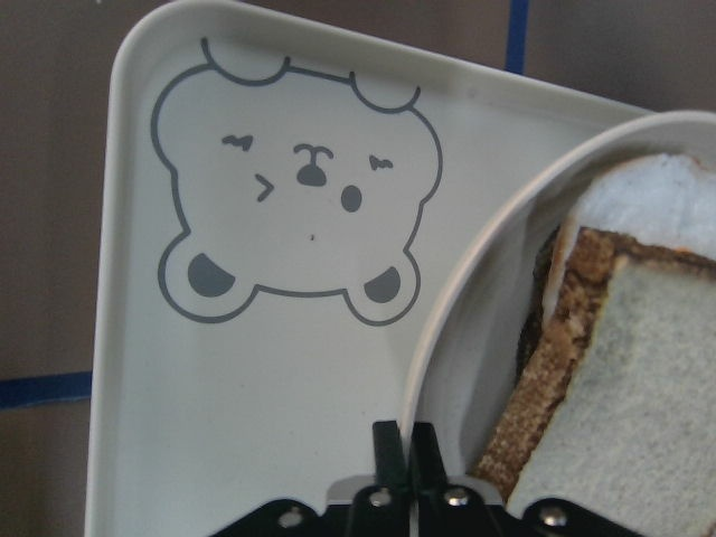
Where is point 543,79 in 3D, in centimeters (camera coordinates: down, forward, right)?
(-9.0, 24.3, 8.5)

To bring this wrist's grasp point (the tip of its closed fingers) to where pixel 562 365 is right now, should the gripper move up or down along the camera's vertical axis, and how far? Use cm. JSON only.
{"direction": "up", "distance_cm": 2.9}

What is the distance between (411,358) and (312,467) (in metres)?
0.06

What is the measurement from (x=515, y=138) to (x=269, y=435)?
0.554 feet

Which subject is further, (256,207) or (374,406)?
(374,406)

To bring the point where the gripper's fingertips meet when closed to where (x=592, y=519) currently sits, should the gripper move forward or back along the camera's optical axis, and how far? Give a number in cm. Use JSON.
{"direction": "back", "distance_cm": 5.7}

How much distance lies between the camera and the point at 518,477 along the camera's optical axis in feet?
0.61

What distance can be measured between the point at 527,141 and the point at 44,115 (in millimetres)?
195

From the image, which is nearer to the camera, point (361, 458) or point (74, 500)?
point (74, 500)

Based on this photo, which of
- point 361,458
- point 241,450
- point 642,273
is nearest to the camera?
point 642,273

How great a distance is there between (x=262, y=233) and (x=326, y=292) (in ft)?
0.12

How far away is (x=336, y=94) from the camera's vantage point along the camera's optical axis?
20.3 centimetres

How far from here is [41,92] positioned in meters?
0.17

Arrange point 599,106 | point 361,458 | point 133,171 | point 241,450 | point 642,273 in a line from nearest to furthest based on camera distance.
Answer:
point 642,273 < point 133,171 < point 241,450 < point 361,458 < point 599,106

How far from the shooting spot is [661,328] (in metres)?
0.16

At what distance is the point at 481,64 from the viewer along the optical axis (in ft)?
0.75

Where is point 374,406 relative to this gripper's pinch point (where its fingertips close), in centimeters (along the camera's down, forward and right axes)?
(0.1, 6.3, -0.7)

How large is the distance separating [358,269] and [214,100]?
84 mm

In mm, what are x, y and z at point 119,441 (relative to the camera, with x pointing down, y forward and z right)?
(60, 182, -85)

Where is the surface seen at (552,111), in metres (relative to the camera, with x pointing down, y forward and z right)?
(-0.075, 0.243, 0.090)

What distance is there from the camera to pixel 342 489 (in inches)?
4.75

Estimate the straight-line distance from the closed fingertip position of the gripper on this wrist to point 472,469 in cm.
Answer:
3.1

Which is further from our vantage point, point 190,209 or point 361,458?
point 361,458

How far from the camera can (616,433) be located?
189 millimetres

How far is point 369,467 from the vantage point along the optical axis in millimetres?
225

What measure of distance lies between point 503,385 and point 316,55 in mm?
139

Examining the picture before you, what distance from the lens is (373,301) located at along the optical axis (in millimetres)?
218
